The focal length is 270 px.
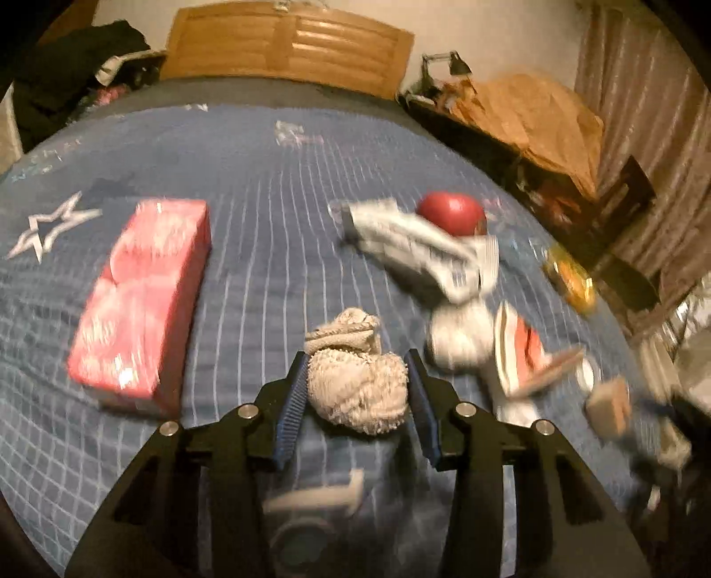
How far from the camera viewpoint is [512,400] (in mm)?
136

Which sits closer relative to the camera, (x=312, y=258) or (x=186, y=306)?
(x=186, y=306)

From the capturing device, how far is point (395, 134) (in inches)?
23.63

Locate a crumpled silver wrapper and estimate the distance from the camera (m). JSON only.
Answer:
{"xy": [422, 249], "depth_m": 0.191}

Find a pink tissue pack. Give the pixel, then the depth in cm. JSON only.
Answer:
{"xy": [142, 293], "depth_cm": 10.2}

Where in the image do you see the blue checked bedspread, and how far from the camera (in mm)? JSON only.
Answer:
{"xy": [266, 213], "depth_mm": 235}

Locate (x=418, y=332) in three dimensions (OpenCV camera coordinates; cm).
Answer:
(3.9, 2.6, 17.8)

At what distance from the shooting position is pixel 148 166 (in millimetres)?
248

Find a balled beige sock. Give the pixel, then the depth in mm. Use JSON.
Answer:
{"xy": [355, 378], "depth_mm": 95}

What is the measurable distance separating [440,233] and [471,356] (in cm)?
9.4

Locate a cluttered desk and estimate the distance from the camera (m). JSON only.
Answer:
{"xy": [533, 133], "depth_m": 1.083}

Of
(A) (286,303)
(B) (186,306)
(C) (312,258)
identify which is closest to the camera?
(B) (186,306)

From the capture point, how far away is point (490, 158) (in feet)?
3.667

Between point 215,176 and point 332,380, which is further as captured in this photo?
point 215,176

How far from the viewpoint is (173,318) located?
10.8cm

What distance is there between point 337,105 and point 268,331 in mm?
1022

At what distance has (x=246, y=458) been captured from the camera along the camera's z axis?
5.4 centimetres

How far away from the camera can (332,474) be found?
9.8 centimetres

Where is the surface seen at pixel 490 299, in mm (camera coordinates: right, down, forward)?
(120, 5, 230)

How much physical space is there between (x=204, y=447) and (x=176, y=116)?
0.700 m

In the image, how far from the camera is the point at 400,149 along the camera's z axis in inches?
20.20

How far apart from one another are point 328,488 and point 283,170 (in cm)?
33.4
